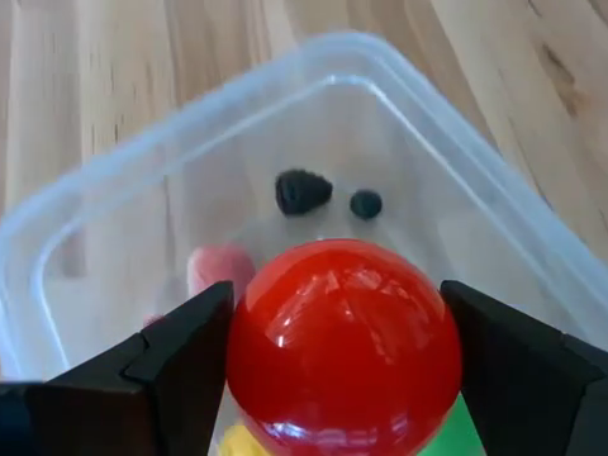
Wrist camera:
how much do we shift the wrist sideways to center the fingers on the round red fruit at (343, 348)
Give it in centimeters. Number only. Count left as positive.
+0.3
